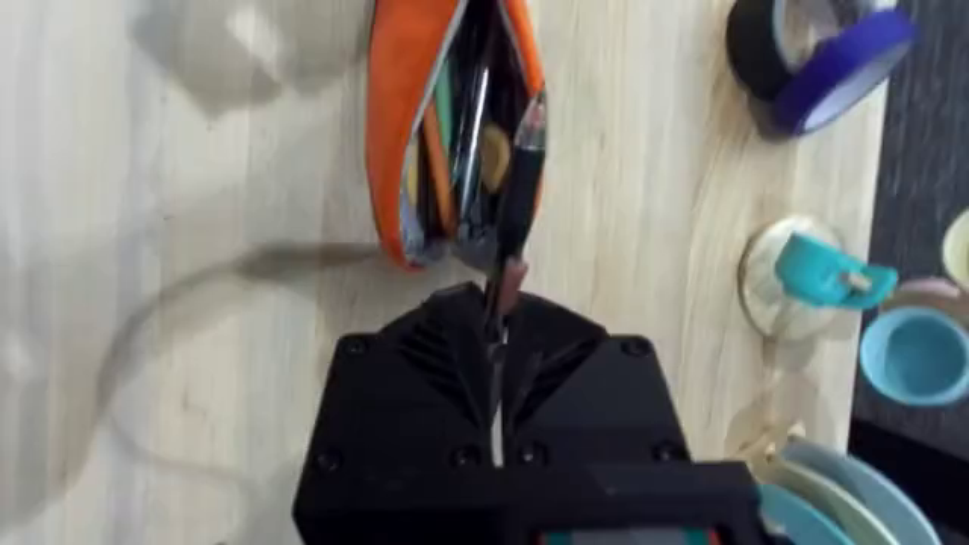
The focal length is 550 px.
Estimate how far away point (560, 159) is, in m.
0.396
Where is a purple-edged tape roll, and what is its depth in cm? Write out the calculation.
Location: (812, 91)
Opposite edges: (730, 61), (887, 75)
Size in the image = √((887 - 730)² + (75 - 61)²) = 158 px
Physical size ≈ 11.1 cm
Distance = focal length · physical size / size in the image = 550 · 11.1 / 158 = 38.6 cm
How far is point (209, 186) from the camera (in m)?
0.337
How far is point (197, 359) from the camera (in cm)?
34.2
